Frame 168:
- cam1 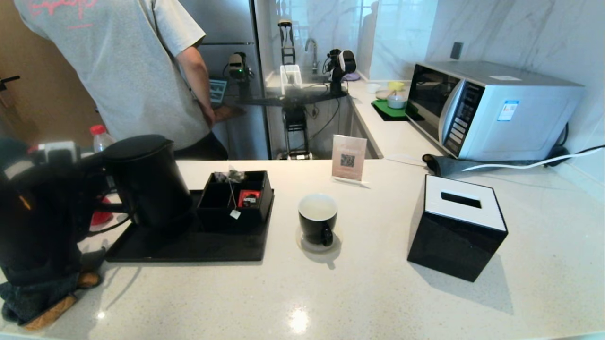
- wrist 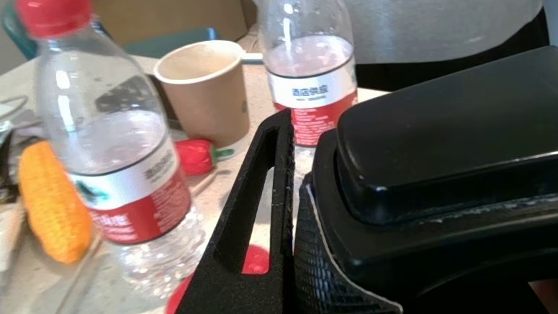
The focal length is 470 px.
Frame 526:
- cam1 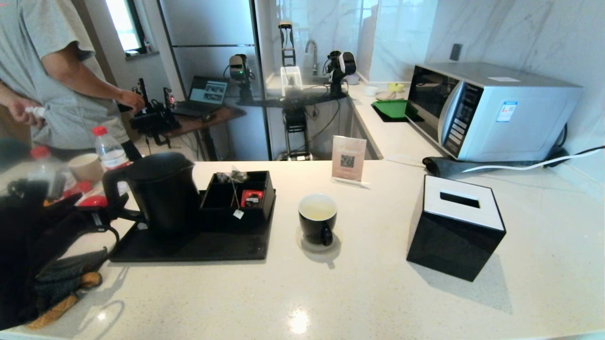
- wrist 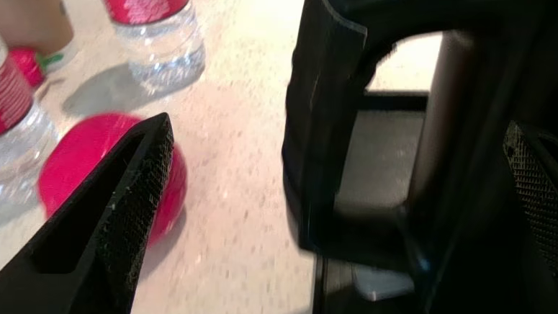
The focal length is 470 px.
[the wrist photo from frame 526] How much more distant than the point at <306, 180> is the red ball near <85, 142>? 93 mm
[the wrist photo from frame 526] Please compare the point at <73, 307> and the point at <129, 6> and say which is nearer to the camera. The point at <73, 307>
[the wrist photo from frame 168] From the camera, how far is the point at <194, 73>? 435 mm
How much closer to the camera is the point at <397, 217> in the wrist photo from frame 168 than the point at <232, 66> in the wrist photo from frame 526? 334 mm
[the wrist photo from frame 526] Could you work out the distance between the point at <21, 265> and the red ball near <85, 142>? 184 mm
